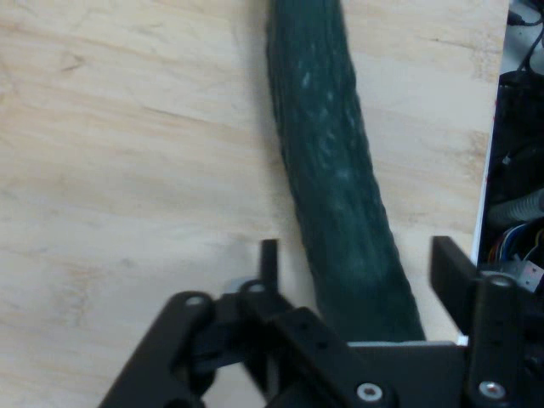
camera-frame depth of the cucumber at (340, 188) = 189mm
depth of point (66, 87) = 224mm
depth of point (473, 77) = 248mm
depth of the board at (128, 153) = 222mm
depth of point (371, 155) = 236mm
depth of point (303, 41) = 198mm
